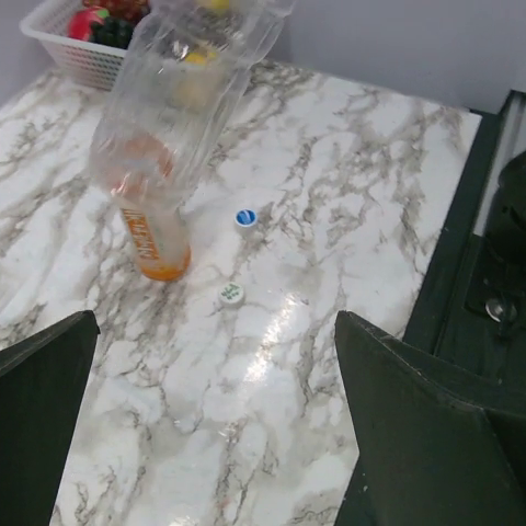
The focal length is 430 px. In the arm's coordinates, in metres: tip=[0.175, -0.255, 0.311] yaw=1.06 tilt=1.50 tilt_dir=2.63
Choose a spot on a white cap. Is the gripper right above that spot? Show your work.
White cap: pixel (232, 296)
Where the gripper would land: (244, 477)
Error right in the image ≈ -0.010 m
Error up in the image ≈ 0.183 m
Image right, in the arm's axes = (cos(yaw), sin(yaw)) = (cos(1.06), sin(1.06)) = (0.489, 0.872)
Image up, in the arm's axes = (-sin(yaw), cos(yaw)) = (-0.872, 0.489)
Move = error right × image right + error up × image up = -0.010 × (0.489, 0.872) + 0.183 × (-0.872, 0.489) = (-0.164, 0.081) m
Goal = tip + move = (0.175, -0.255) + (-0.164, 0.081) = (0.011, -0.174) m
Distance to move = √((-0.164)² + 0.081²) = 0.183 m
Lined up (within 0.02 m)? 0.183 ≥ 0.02, so no
